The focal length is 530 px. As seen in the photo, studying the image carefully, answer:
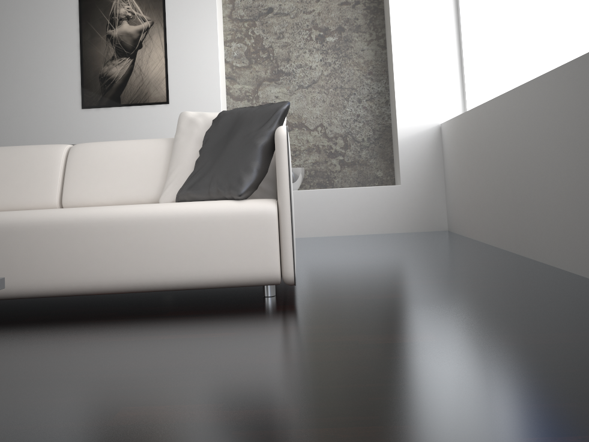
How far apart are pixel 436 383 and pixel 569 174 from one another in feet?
4.74

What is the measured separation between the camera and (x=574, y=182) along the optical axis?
2156 mm

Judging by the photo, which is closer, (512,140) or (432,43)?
(512,140)

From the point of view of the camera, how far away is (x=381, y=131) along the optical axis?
4.57 meters

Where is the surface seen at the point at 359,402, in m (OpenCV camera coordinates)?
(0.13, 0.35, 1.08)

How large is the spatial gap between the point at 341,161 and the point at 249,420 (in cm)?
372

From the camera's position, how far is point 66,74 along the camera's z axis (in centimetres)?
436

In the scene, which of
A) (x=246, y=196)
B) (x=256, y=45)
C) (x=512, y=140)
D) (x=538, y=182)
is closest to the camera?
(x=246, y=196)

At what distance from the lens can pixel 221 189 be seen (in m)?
2.12

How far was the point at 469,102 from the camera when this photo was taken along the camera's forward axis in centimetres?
420

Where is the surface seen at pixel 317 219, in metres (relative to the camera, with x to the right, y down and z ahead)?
(0.19, -0.02, 4.37)

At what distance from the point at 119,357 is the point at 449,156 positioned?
3238 mm

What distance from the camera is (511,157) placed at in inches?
111

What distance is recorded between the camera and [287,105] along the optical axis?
2101mm

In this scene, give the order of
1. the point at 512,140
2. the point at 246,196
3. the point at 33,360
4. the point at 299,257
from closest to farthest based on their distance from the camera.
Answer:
the point at 33,360, the point at 246,196, the point at 512,140, the point at 299,257

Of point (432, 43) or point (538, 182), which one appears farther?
point (432, 43)

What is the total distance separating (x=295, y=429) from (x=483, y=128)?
2691mm

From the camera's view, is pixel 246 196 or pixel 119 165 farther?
pixel 119 165

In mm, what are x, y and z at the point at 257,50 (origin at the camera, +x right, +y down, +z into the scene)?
(-327, -1516, 4564)

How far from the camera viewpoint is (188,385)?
121cm

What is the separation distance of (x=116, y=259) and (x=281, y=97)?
9.59ft

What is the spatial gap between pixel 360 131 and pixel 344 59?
0.65 m

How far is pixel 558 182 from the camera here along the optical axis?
230 cm
